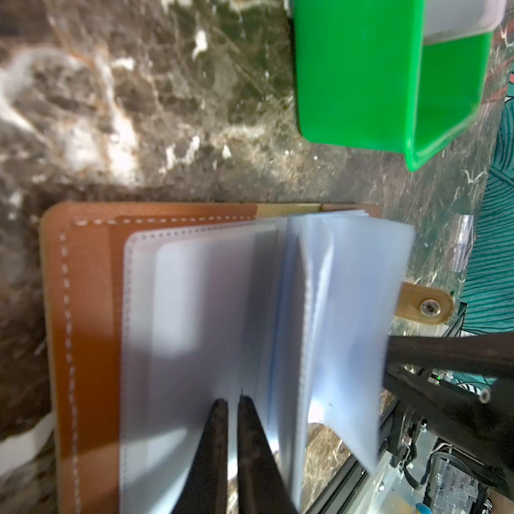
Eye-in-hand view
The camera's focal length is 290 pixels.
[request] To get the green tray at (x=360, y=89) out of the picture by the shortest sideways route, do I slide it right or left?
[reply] Right
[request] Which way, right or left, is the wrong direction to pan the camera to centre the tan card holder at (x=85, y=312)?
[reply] Right
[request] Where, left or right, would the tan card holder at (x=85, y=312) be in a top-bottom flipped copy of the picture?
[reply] Left
